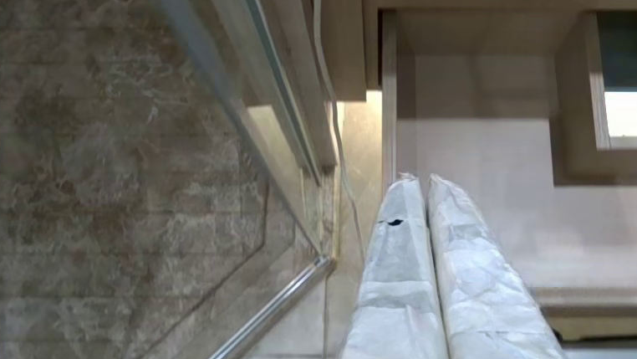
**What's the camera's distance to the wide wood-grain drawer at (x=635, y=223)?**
70.4 centimeters

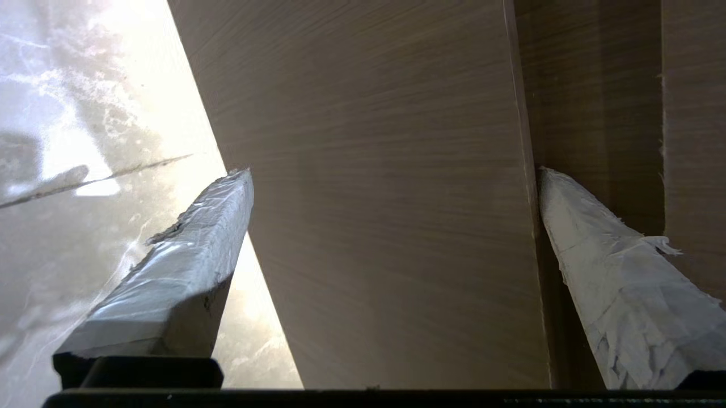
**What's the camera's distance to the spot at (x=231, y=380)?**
53.6 centimeters

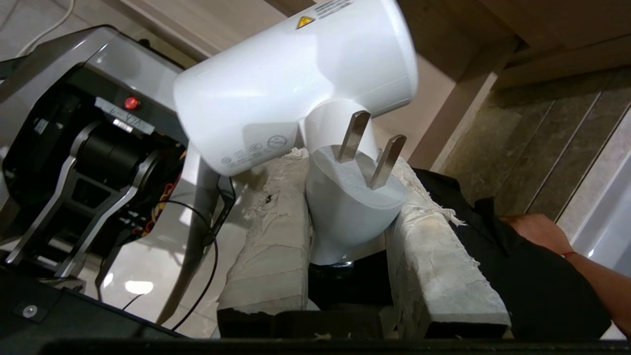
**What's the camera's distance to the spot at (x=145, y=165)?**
72.4 centimeters

